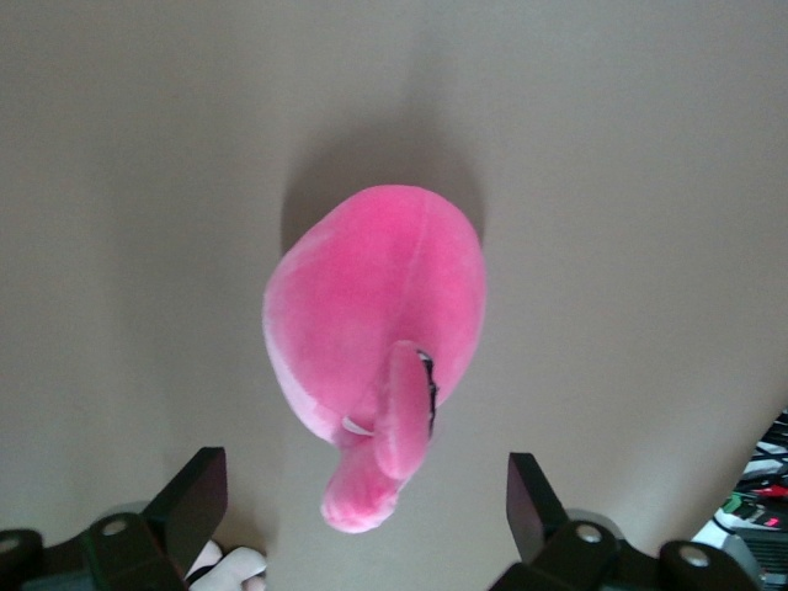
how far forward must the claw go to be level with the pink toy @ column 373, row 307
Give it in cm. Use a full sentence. The approach-axis offset between the TCP and the pink toy @ column 373, row 307 is 8.3 centimeters.
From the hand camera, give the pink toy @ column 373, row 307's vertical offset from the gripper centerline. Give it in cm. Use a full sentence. In the tool frame, the up-or-down offset from the tool line to the pink toy @ column 373, row 307 is 5.2 centimeters up.
